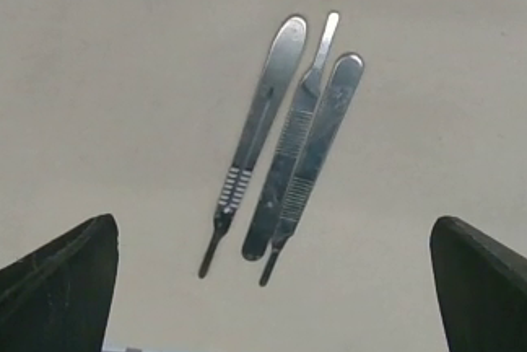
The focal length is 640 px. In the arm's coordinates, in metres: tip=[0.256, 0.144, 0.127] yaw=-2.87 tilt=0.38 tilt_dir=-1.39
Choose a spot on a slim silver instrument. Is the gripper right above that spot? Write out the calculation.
Slim silver instrument: at (308, 92)
Where the gripper would land: (265, 58)
Offset right in the image ≈ 0.017 m
Offset up in the image ≈ -0.015 m
Image right, in the arm's axes = (cos(yaw), sin(yaw)) = (cos(-2.87), sin(-2.87)) = (-0.963, -0.268)
Image up, in the arm's axes = (-sin(yaw), cos(yaw)) = (0.268, -0.963)
Move = offset right × image right + offset up × image up = 0.017 × (-0.963, -0.268) + (-0.015) × (0.268, -0.963) = (-0.020, 0.010) m
New position = tip + move = (0.256, 0.144) + (-0.020, 0.010) = (0.236, 0.154) m
Distance to move = √((-0.020)² + 0.010²) = 0.022 m
Lined up (within 0.02 m)? 0.022 ≥ 0.02, so no
